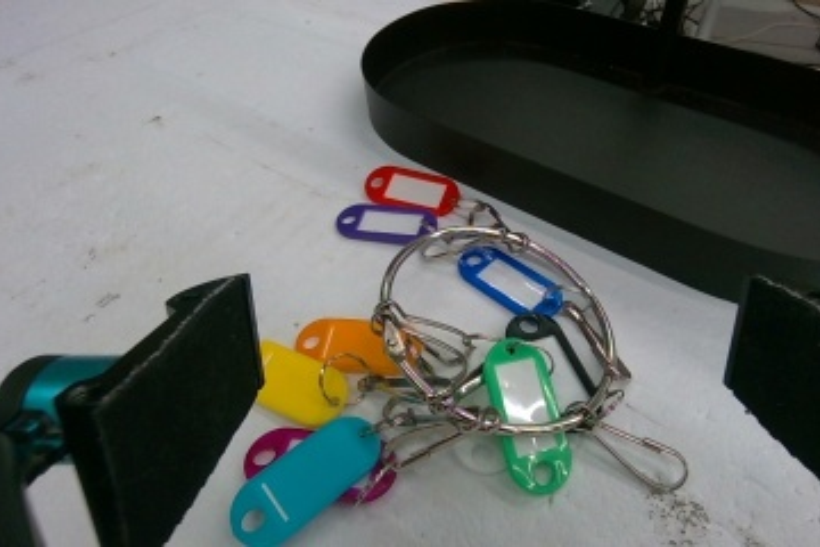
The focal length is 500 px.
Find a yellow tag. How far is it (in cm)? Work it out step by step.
Position in the image: (292, 397)
Opposite edges: (284, 416), (310, 358)
Span in pixels = √((310 − 284)² + (416 − 358)²) = 64 px
Real span ≈ 2.2 cm
Depth = focal length × real span / span in pixels = 500 × 2.2 / 64 = 17.2 cm
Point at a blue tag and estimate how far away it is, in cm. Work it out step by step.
Position in the image: (304, 482)
Opposite edges: (283, 456), (322, 506)
Span in pixels = √((322 − 283)² + (506 − 456)²) = 63 px
Real span ≈ 1.9 cm
Depth = focal length × real span / span in pixels = 500 × 1.9 / 63 = 15.1 cm
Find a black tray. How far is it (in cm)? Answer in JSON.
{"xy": [707, 153], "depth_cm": 26.1}
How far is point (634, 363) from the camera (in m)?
0.182
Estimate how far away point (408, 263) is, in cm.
21.6
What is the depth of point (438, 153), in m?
0.247
